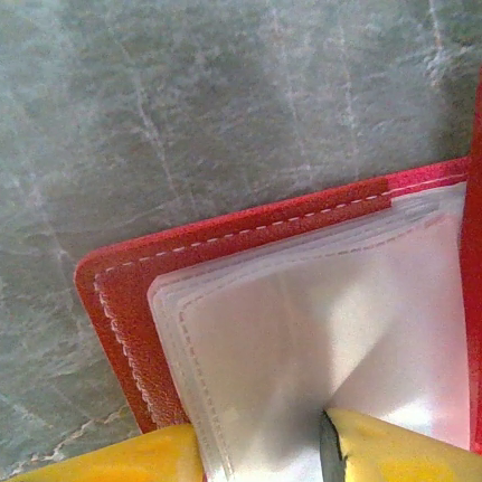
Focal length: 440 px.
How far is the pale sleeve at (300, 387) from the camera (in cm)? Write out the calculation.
Physical size ≈ 5.8 cm
Edge pixels: (193, 423), (464, 333)
Apparent size = √((464 − 193)² + (423 − 333)²) = 286 px
Distance from the camera = focal length × physical size / apparent size = 440 × 5.8 / 286 = 8.9 cm
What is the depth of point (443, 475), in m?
0.066
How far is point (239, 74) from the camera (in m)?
0.071
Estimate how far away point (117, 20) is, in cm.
6.5
